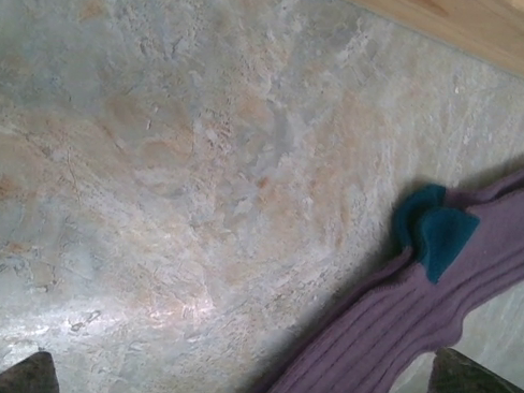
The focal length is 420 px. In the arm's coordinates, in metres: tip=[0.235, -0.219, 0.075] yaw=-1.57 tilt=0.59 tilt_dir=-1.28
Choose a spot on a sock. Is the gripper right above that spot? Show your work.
Sock: pixel (401, 324)
Where the gripper would land: (138, 269)
Gap right in the image ≈ 0.137 m
Gap up in the image ≈ -0.061 m
Image right, in the arm's axes = (cos(yaw), sin(yaw)) = (cos(-1.57), sin(-1.57)) = (0.001, -1.000)
Image up, in the arm's axes = (-sin(yaw), cos(yaw)) = (1.000, 0.001)
Move = gap right · image right + gap up · image up = 0.137 · (0.001, -1.000) + (-0.061) · (1.000, 0.001) = (-0.061, -0.137) m
New position = tip + move = (0.235, -0.219) + (-0.061, -0.137) = (0.174, -0.356) m
Length of the move = √((-0.061)² + (-0.137)²) = 0.150 m
Lined up (within 0.02 m)? 0.150 ≥ 0.02, so no
